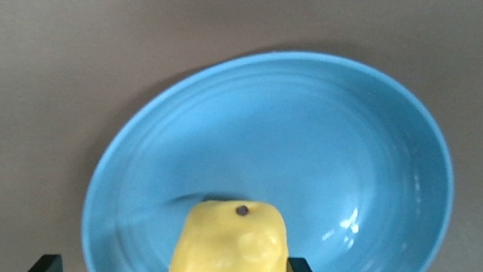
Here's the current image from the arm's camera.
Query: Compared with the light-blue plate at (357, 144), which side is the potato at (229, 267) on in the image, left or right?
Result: left
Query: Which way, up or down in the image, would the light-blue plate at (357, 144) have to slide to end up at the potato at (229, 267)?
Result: down
